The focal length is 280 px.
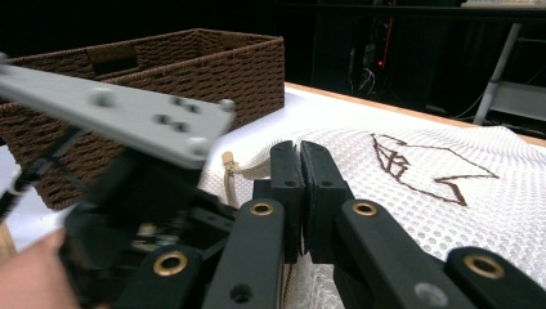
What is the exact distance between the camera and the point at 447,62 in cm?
153.0

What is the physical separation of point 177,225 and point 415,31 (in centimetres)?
167.3

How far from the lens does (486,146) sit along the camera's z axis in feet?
1.203

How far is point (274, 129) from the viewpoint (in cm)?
43.8

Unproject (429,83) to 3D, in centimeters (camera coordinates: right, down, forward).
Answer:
(81.3, -36.9, 144.1)

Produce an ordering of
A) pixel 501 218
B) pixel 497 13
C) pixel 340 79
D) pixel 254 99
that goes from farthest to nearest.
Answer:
1. pixel 340 79
2. pixel 497 13
3. pixel 254 99
4. pixel 501 218

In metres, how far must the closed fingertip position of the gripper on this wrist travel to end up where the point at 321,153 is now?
0.017

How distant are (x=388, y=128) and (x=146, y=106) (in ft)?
1.227

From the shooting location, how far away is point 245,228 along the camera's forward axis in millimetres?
65

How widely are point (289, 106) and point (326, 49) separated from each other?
1.066 metres

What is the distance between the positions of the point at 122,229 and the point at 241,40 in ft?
1.538

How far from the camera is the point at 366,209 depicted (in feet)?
0.236

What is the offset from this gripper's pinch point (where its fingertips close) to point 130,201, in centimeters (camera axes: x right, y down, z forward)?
(-7.0, 1.4, 0.7)

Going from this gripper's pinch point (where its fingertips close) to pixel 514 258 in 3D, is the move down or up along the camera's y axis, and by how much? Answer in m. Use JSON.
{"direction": "down", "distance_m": 0.075}

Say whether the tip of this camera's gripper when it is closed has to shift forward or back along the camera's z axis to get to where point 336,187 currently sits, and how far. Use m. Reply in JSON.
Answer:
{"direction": "back", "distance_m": 0.035}

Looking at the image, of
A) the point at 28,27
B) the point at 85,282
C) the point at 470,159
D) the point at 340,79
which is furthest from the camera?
the point at 340,79

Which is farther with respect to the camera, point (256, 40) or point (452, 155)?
point (256, 40)

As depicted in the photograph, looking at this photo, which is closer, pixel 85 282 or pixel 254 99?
pixel 85 282

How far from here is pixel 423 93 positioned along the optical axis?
4.905ft

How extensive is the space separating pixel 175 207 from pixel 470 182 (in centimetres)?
30.4

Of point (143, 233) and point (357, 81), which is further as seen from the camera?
point (357, 81)

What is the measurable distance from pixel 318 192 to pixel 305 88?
0.539 meters

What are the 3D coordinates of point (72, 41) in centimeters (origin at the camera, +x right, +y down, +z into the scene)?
(-53.0, -29.9, 73.7)

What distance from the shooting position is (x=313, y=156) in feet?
0.317

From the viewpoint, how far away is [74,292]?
0.353 ft

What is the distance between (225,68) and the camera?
1.282 ft

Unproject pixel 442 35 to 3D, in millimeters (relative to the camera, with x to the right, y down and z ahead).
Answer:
(808, -566, 1320)
